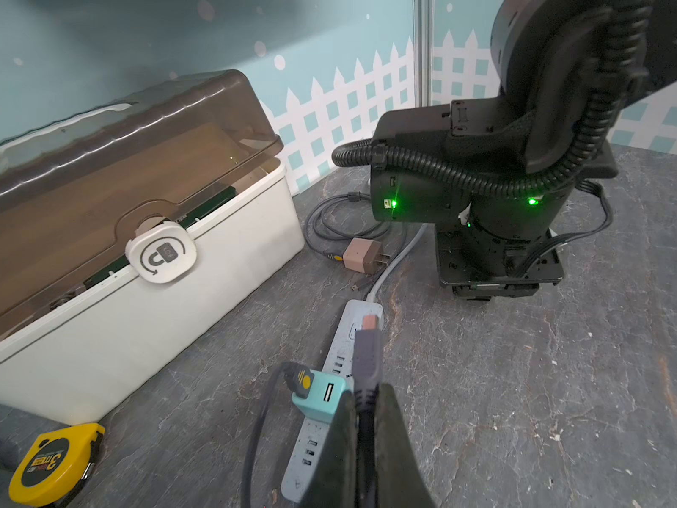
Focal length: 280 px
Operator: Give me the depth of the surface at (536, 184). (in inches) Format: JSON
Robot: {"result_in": 5.4}
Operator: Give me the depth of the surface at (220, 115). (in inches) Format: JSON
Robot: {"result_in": 11.5}
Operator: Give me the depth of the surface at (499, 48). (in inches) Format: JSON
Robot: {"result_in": 5.3}
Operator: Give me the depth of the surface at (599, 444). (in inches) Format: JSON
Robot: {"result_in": 8.5}
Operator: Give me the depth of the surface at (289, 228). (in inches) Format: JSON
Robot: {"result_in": 15.9}
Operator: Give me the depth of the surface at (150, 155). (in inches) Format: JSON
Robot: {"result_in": 10.4}
